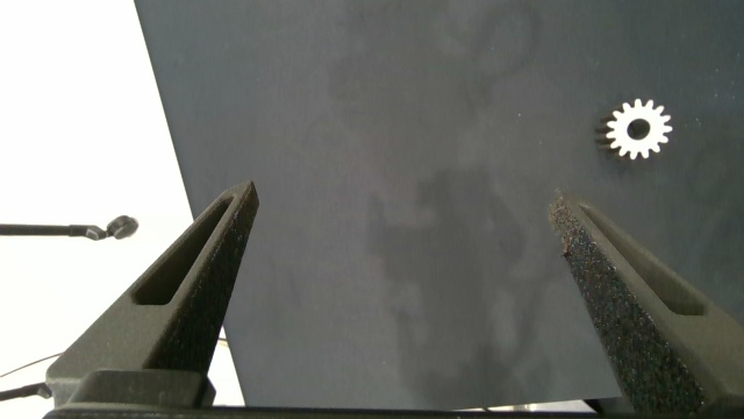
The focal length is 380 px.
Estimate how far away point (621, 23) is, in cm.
28.4
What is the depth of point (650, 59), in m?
0.283
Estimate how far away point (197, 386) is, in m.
0.061
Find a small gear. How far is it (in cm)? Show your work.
Pixel: (639, 115)
Endpoints: (607, 126), (669, 132)
Span in the image = √((669 − 607)² + (132 − 126)²) = 62 px
Real span ≈ 4.2 cm
Depth = focal length × real span ÷ span in the image = 380 × 4.2 ÷ 62 = 25.7 cm
